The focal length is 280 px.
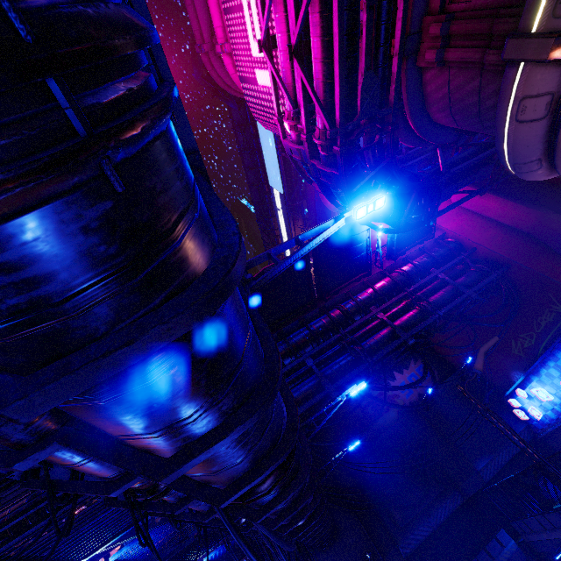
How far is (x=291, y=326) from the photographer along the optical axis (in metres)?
16.8

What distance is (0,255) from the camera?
3.40 feet

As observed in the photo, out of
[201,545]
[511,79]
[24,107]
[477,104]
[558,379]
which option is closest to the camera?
[24,107]

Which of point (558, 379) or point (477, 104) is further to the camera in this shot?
point (558, 379)

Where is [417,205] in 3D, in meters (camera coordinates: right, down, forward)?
(6.72, -3.67, 13.73)

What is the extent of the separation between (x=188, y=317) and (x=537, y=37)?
8.90m

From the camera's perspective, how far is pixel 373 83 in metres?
8.33

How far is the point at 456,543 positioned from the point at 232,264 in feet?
90.5

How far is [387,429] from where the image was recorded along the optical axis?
2431cm

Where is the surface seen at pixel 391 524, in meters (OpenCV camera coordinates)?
(7.64, 16.82, 19.33)

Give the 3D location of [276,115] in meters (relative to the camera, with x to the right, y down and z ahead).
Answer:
(-0.17, -7.09, 12.03)

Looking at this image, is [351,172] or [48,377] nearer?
[48,377]

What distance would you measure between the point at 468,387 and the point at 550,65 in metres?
24.1

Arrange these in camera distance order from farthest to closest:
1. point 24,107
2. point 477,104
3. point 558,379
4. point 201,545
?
point 558,379, point 201,545, point 477,104, point 24,107

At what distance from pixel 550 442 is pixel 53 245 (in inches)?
1231

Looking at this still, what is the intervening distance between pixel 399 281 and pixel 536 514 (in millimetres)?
14210

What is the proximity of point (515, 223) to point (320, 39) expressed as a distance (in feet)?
54.5

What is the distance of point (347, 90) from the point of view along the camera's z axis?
28.0 feet

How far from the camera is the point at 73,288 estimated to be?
1241 mm

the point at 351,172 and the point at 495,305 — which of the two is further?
the point at 495,305

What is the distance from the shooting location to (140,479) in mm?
3771

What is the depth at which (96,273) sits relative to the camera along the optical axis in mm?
1275

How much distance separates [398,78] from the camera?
861cm
